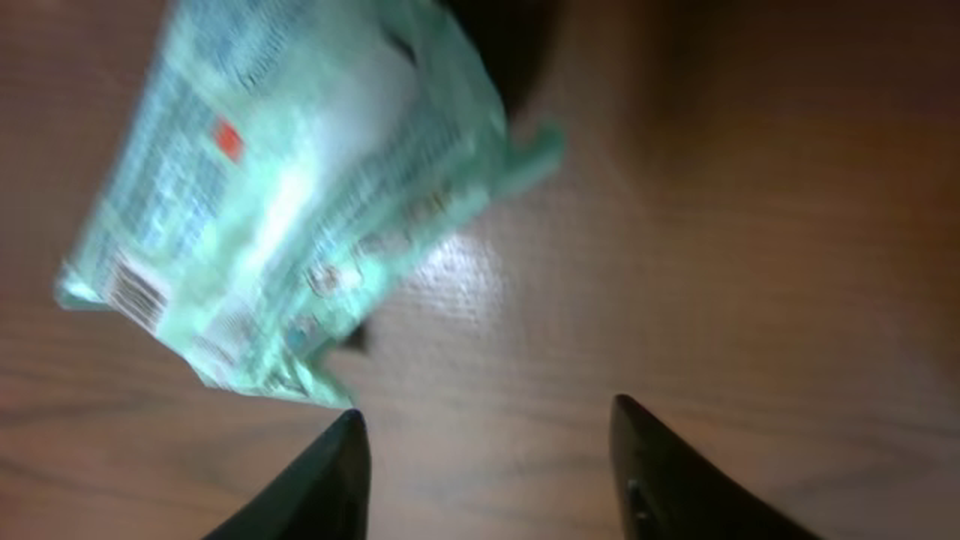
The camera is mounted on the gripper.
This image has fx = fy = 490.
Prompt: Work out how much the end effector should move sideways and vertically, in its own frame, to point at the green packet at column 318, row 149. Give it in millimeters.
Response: 27 millimeters to the left, 55 millimeters up

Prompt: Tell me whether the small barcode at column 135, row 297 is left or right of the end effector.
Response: Left

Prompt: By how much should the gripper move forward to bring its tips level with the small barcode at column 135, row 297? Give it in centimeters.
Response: Approximately 2.8 centimeters

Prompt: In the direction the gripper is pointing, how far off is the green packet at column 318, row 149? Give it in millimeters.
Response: Approximately 12 millimeters

